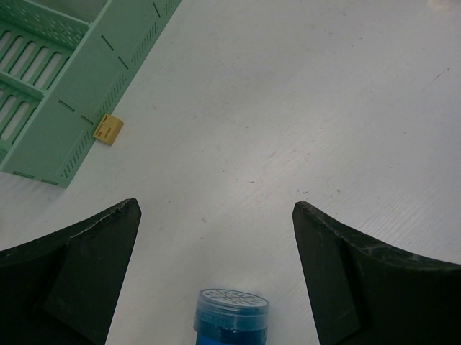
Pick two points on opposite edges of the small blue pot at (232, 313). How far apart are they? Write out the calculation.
Real size ≈ 6.0 cm
Edges: (195, 316), (267, 316)
Apparent size = 267 − 195 = 72 px
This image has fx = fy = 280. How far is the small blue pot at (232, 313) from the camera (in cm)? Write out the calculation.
Distance = focal length × real size / apparent size = 280 × 6.0 / 72 = 23.3 cm
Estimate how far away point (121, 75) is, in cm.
33.7
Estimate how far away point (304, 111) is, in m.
0.318
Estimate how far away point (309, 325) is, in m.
0.268
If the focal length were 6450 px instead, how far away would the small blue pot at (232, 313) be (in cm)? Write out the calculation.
Distance = focal length × real size / apparent size = 6450 × 6.0 / 72 = 537.5 cm
